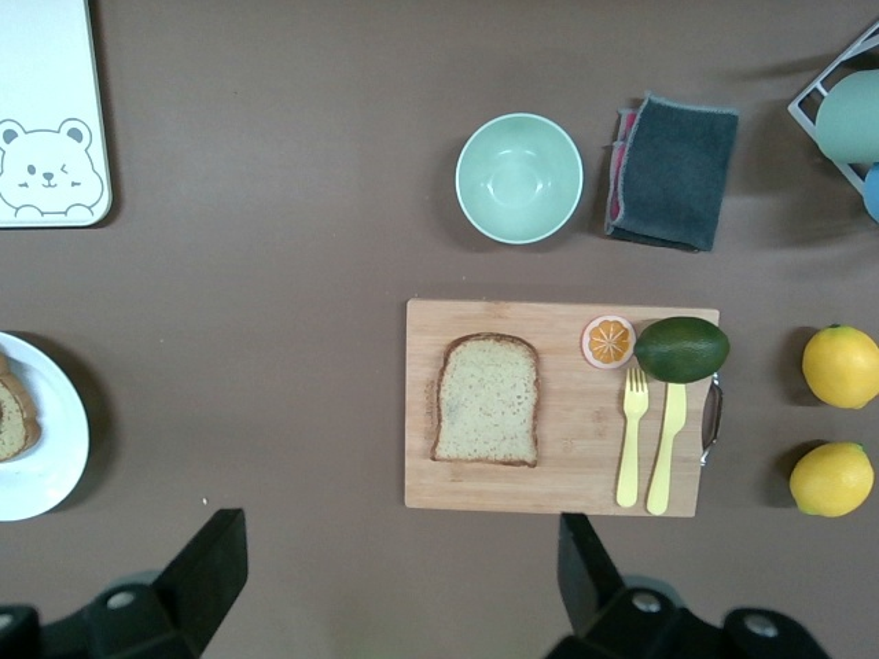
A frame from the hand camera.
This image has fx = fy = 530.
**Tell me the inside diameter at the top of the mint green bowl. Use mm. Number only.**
108

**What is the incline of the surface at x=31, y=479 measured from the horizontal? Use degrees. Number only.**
12

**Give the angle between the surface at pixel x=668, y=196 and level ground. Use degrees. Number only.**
13

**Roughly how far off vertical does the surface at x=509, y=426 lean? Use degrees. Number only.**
88

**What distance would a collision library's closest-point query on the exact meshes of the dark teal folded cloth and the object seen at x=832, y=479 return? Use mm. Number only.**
241

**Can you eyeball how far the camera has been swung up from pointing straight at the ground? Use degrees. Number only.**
10

